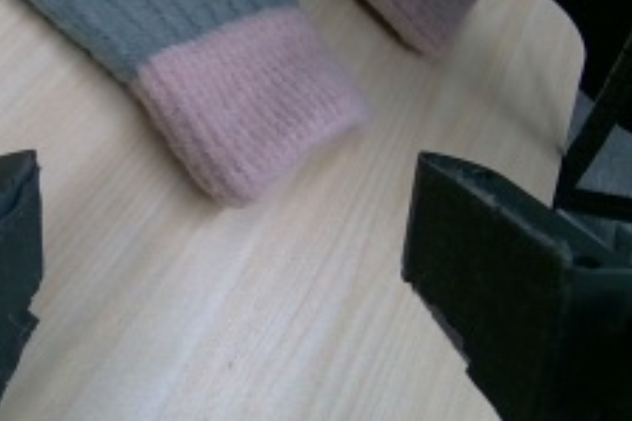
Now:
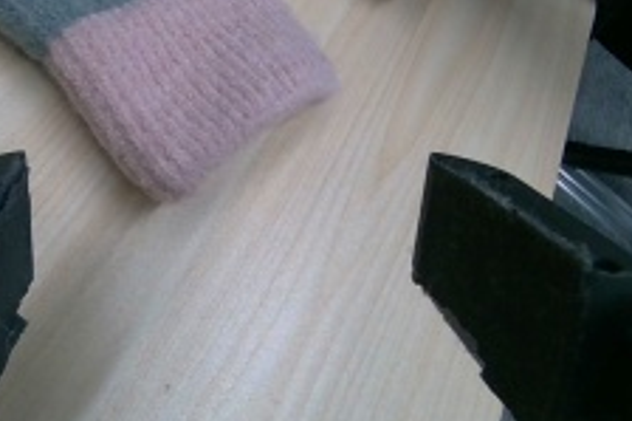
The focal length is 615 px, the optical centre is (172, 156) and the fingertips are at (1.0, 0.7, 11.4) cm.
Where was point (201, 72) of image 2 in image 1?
[261, 98]
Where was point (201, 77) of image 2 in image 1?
[262, 103]
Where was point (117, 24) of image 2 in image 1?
[192, 55]
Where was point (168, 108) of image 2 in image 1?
[236, 128]
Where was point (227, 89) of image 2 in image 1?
[283, 114]
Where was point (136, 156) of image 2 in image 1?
[210, 167]
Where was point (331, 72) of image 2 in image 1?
[365, 104]
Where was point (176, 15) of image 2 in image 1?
[239, 49]
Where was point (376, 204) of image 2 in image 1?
[398, 220]
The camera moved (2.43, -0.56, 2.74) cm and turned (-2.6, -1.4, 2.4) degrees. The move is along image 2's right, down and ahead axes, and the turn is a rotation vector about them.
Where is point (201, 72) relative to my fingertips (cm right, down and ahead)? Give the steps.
Match in image 1: (261, 98)
Lens distortion: small
Corrected for the turn = (261, 98) rotated by (2.6, 1.4, -2.4) degrees = (274, 65)
Disparity in x = 274 - 201 = 73 px
Pixels from centre = 274 - 172 = 102 px
Depth = (focal length × move right - pixels from centre × move ahead) / disparity = (615 × 2.43 - 102 × 2.74) / 73 = (1494.45 - 279.48) / 73 = 1214.97 / 73 = 16.6 cm
Right of the camera = (x - centre x) × depth / focal length = (201 - 172) × 16.6 / 615 = 0.8 cm
Down from the camera = (y - centre y) × depth / focal length = (72 - 156) × 16.6 / 615 = -2.3 cm
From the fingertips = (right, down, depth) - fingertips = (0.8, -2.3, 16.6) - (1.0, 0.7, 11.4) = (-0.2, -3.0, 5.2) cm
Between the fingers? no
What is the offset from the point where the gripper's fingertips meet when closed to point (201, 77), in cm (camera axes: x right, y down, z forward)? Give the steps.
Match in image 1: (262, 103)
Lens distortion: small
Corrected for the turn = (262, 103) rotated by (2.6, 1.4, -2.4) degrees = (275, 70)
Disparity in x = 275 - 201 = 74 px
Pixels from centre = 275 - 172 = 103 px
Depth = (focal length × move right - pixels from centre × move ahead) / disparity = (615 × 2.43 - 103 × 2.74) / 74 = (1494.45 - 282.22) / 74 = 1212.23 / 74 = 16.4 cm
Right of the camera = (x - centre x) × depth / focal length = (201 - 172) × 16.4 / 615 = 0.8 cm
Down from the camera = (y - centre y) × depth / focal length = (77 - 156) × 16.4 / 615 = -2.1 cm
From the fingertips = (right, down, depth) - fingertips = (0.8, -2.1, 16.4) - (1.0, 0.7, 11.4) = (-0.2, -2.8, 5.0) cm
Between the fingers? no
